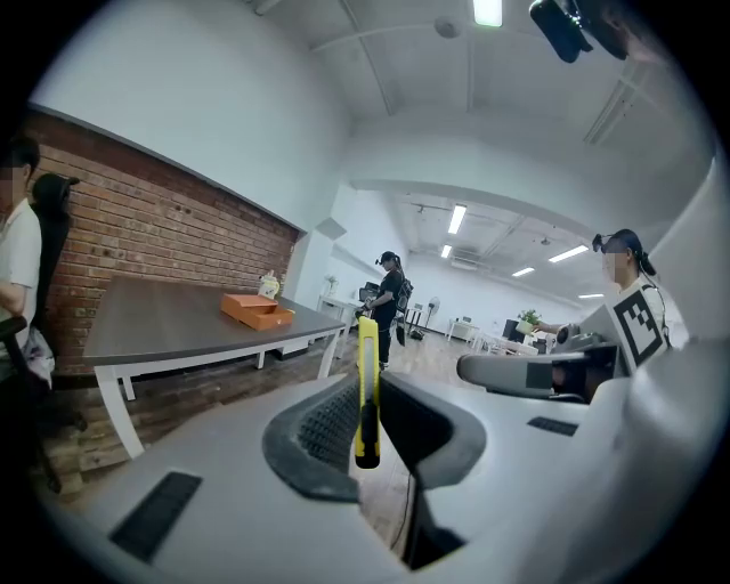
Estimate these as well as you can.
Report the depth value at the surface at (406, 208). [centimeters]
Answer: 384.1 cm
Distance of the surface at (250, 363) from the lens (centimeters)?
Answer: 142.6 cm
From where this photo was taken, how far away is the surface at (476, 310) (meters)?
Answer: 5.379 m
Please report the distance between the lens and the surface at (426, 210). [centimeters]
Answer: 371.7 cm
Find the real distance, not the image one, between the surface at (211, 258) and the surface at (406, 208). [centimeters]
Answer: 395.5 cm
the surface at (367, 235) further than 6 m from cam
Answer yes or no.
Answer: No
